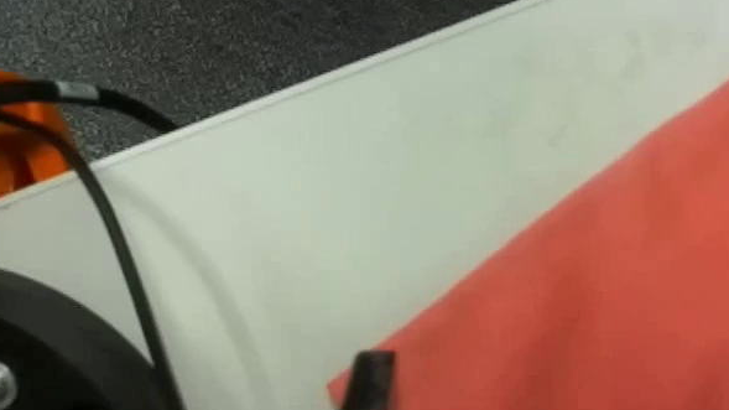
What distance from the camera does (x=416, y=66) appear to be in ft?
0.790

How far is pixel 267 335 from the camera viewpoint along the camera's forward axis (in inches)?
10.13

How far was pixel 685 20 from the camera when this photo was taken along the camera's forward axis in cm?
22.7

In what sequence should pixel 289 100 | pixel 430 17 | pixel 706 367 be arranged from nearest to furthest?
pixel 706 367 → pixel 289 100 → pixel 430 17

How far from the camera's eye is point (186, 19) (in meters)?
1.024

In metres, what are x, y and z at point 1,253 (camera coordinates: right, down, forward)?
(-0.101, 0.014, 0.269)

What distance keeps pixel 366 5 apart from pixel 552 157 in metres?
0.773

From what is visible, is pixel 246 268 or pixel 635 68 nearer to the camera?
pixel 635 68

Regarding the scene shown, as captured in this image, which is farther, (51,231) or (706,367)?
(51,231)

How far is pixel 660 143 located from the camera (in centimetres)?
22.5

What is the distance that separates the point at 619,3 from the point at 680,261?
68 millimetres

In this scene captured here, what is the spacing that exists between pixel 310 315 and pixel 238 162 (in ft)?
0.151

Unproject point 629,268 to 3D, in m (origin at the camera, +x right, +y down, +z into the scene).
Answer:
(0.067, 0.016, 0.224)

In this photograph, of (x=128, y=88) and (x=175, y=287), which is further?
(x=128, y=88)

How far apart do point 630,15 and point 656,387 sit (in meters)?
0.095

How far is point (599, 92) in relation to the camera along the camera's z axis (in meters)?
0.233

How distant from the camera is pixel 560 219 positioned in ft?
0.751

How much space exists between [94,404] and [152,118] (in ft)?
0.423

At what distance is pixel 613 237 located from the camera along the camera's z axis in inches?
8.85

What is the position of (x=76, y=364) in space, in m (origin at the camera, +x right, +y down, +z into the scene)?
(-0.076, 0.043, 0.250)

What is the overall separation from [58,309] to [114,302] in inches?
0.57

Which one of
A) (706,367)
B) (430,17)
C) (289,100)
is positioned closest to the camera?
(706,367)

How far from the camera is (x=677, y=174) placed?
0.728 feet
